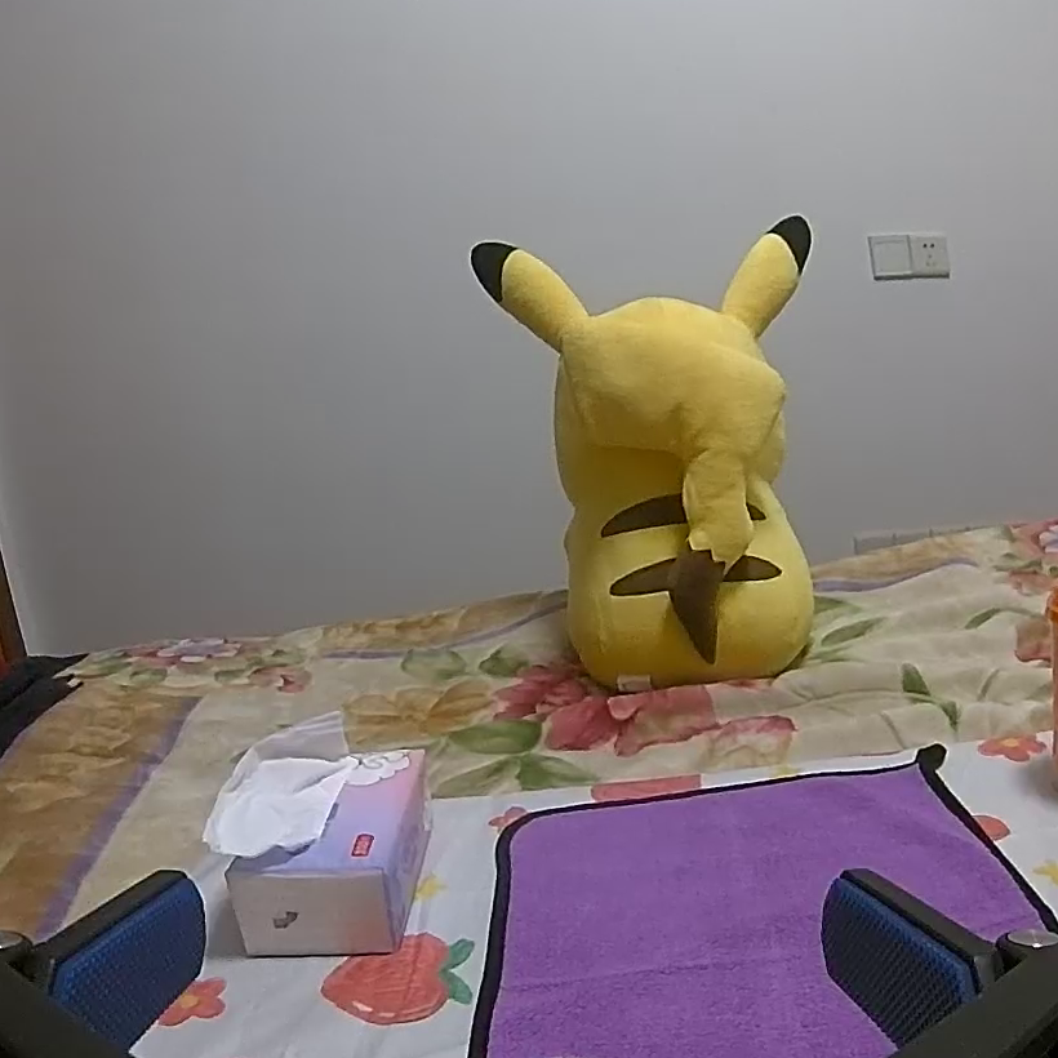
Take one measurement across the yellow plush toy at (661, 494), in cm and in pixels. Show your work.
Real size ≈ 35.5 cm
Opposite edges: (645, 299), (677, 682)
Size in pixels = √((677 − 645)² + (682 − 299)²) = 384 px
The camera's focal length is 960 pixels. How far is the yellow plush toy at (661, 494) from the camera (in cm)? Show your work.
Distance from the camera = focal length × real size / size in pixels = 960 × 35.5 / 384 = 88.8 cm
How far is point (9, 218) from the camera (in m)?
1.669
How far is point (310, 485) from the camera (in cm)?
186.1
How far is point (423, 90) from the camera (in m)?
1.612
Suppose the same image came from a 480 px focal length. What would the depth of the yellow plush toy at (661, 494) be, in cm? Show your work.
Distance from the camera = focal length × real size / size in pixels = 480 × 35.5 / 384 = 44.4 cm
